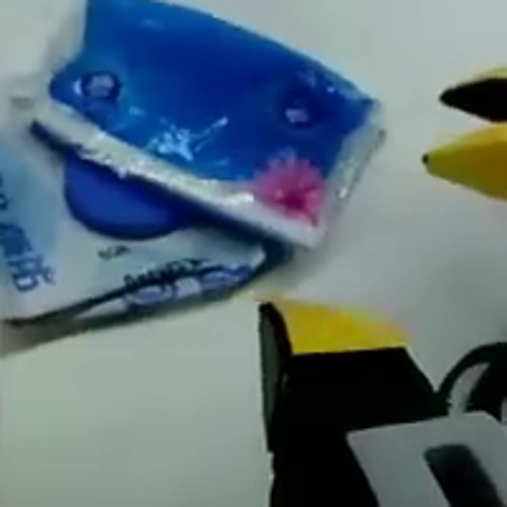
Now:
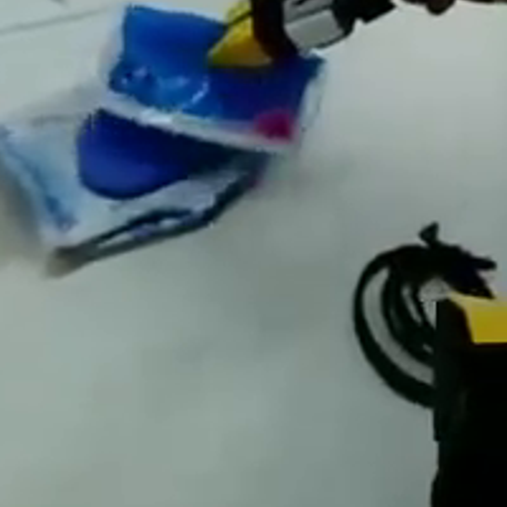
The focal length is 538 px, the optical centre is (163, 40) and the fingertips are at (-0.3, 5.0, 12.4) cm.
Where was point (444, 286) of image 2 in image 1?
out of view
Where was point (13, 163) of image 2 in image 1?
out of view
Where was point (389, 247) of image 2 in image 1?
[489, 339]
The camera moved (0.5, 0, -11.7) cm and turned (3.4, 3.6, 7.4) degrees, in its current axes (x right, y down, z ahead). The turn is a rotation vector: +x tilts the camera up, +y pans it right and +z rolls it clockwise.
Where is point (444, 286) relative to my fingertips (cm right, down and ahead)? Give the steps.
In image 1: out of view, so can't triangulate
Estimated depth ≈ 26.7 cm
Right of the camera ≈ 16.9 cm
Down from the camera ≈ 14.8 cm
From the fingertips = (right, down, depth) - fingertips = (16.9, 14.8, 26.7) - (-0.3, 5.0, 12.4) = (17.2, 9.8, 14.3) cm
Between the fingers? no
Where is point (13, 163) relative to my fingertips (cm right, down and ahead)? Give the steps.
In image 1: out of view, so can't triangulate
Estimated depth ≈ 30.4 cm
Right of the camera ≈ -8.9 cm
Down from the camera ≈ 7.3 cm
From the fingertips = (right, down, depth) - fingertips = (-8.9, 7.3, 30.4) - (-0.3, 5.0, 12.4) = (-8.6, 2.3, 18.0) cm
Between the fingers? no
